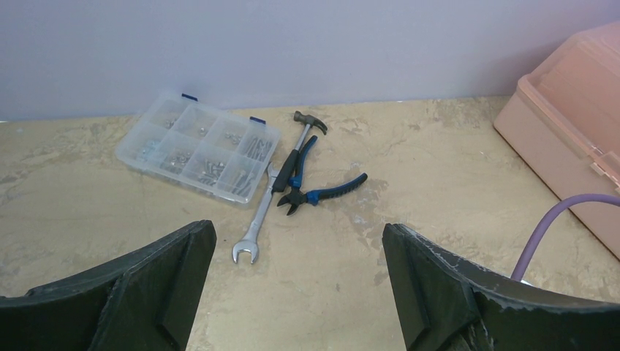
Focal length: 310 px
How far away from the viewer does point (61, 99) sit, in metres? 0.472
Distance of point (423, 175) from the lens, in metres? 0.547
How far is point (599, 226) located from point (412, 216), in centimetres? 31.6
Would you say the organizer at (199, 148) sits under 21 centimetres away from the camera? No
